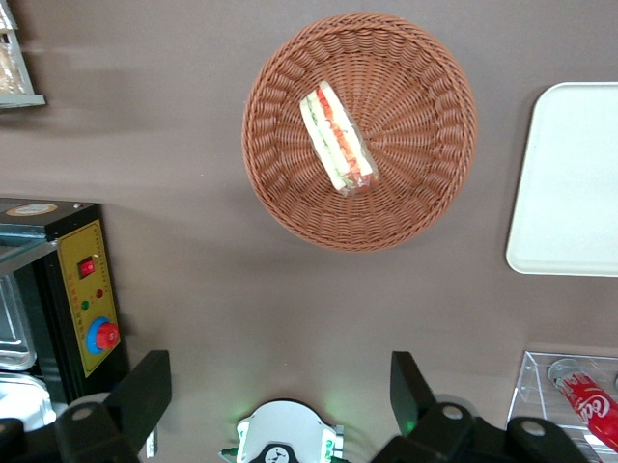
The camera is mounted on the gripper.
**I need the actual distance from the yellow control panel at [87, 288] to the sandwich at [335, 136], not the on-screen one. Give it in cm.**
44.3 cm

**Could you work out the distance between the reddish-brown wicker basket at [280, 193] and the cream tray at [571, 184]? Give it in cm.**
40.4 cm

**distance from camera to the yellow control panel at [87, 288]? Give it in cm.**
57.2 cm

**how far away is the cream tray at [571, 184] from the camera in this shot
Give it in cm.**
51.7 cm

**What's the distance from my viewpoint to the reddish-brown wicker basket at [280, 193]? Give it in cm.**
52.6 cm

**Find which of the spot at [491, 321] and the sandwich at [335, 136] lies farther from the camera.**
The spot at [491, 321]

**Which is more close to camera, the spot at [263, 334] or the spot at [408, 183]?**
The spot at [408, 183]

